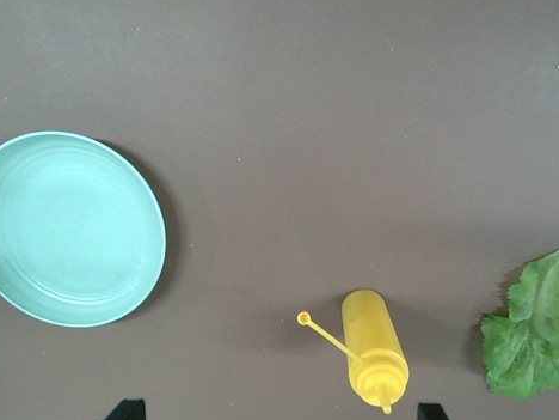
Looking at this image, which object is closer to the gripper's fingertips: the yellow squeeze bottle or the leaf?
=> The yellow squeeze bottle.
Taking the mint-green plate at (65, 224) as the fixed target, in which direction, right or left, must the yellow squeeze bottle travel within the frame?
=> Left.
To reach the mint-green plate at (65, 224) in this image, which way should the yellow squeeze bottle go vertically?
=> Up.
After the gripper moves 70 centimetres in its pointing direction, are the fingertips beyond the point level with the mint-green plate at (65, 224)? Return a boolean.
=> True
